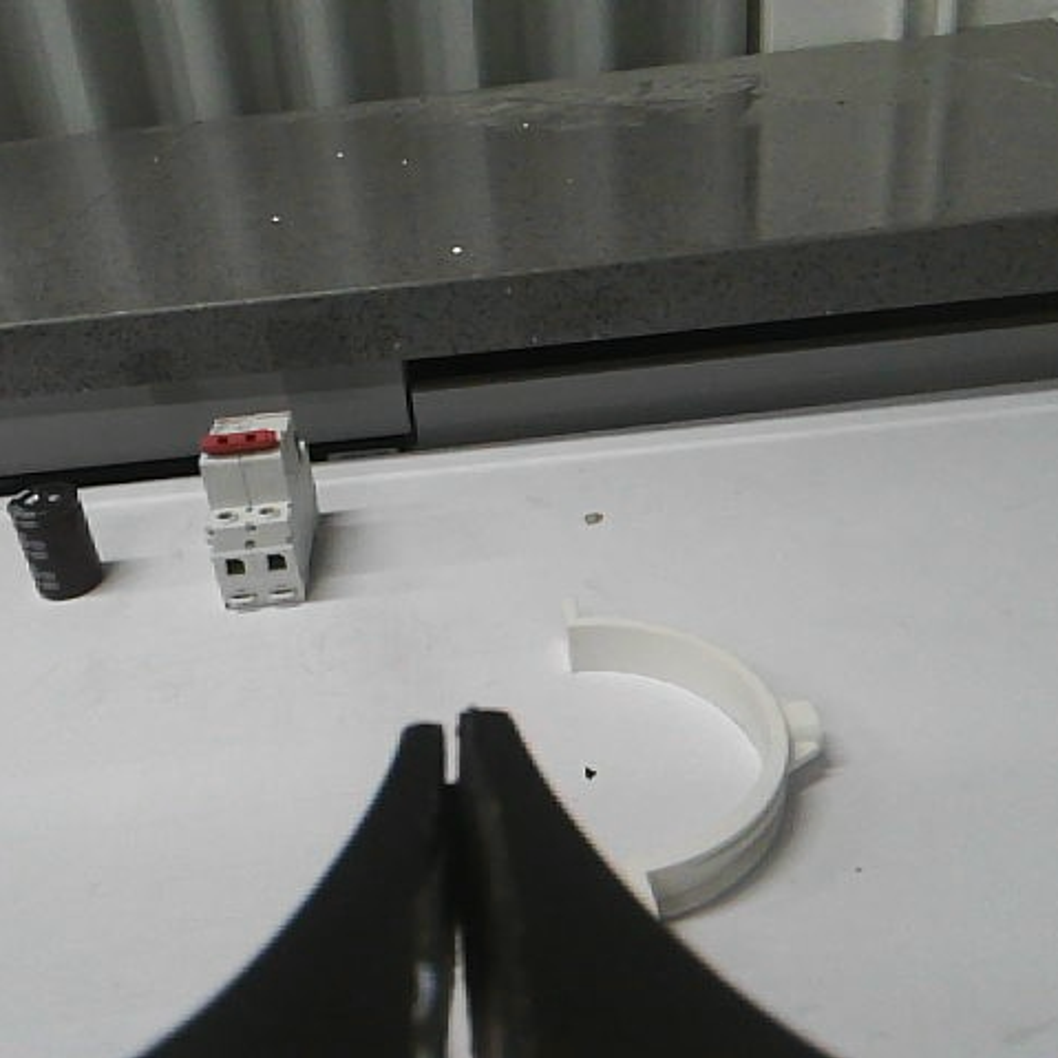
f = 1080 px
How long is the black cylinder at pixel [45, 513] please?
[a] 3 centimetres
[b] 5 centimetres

b

